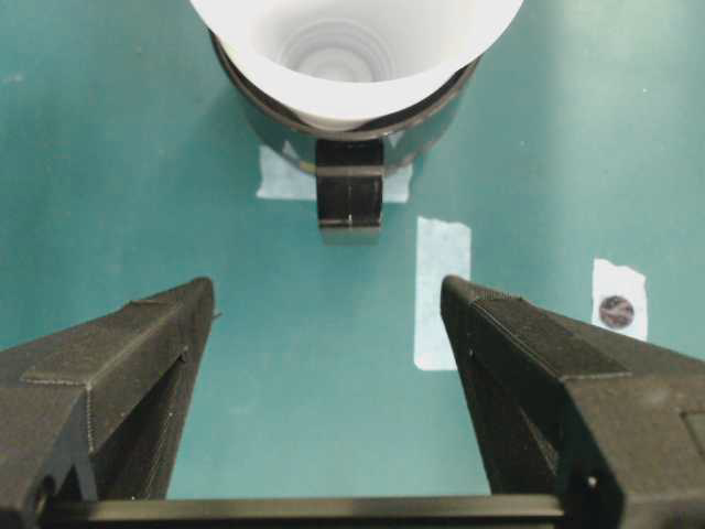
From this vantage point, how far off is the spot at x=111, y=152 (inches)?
The distance between the lens and the spot at x=111, y=152 is 9.5 in.

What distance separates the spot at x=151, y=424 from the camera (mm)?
The distance from the camera to the spot at x=151, y=424 is 124 mm.

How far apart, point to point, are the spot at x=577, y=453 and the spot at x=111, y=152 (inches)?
The Euclidean distance from the spot at x=577, y=453 to the spot at x=111, y=152 measures 7.9 in.

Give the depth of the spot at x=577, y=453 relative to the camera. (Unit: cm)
From the lens, the spot at x=577, y=453 is about 8.2 cm away.

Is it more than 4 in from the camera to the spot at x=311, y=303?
Yes.

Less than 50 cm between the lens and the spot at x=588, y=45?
Yes.

